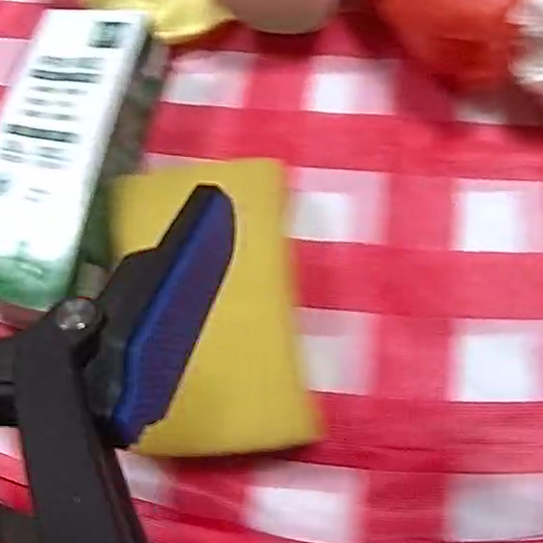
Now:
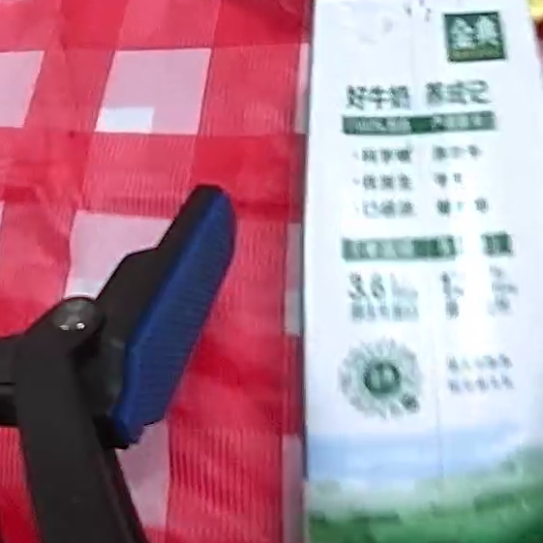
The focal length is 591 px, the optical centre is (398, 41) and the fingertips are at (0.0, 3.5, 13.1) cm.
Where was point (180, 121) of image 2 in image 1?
out of view
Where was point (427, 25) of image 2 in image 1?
[87, 27]
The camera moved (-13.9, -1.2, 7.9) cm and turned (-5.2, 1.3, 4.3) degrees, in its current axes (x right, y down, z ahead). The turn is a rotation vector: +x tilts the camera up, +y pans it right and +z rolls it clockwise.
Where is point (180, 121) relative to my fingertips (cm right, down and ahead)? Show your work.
Match in image 1: out of view, so can't triangulate
Depth by eye ≈ 16.2 cm
Right of the camera ≈ -6.3 cm
Down from the camera ≈ 2.3 cm
Offset = (right, down, depth) − fingertips = (-6.3, 2.3, 16.2) − (0.0, 3.5, 13.1) = (-6.3, -1.2, 3.1) cm
Is that point where the fingertips would close? no
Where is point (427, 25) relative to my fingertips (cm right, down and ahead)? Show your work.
Match in image 1: (87, 27)
Lens distortion: too large to triangulate
Depth by eye ≈ 13.6 cm
Right of the camera = (x − centre x) × depth ÷ focal length = (427 − 398) × 13.6 ÷ 591 = 0.7 cm
Down from the camera = (y − centre y) × depth ÷ focal length = (25 − 41) × 13.6 ÷ 591 = -0.4 cm
Offset = (right, down, depth) − fingertips = (0.7, -0.4, 13.6) − (0.0, 3.5, 13.1) = (0.7, -3.9, 0.5) cm
Is that point where the fingertips would close? no
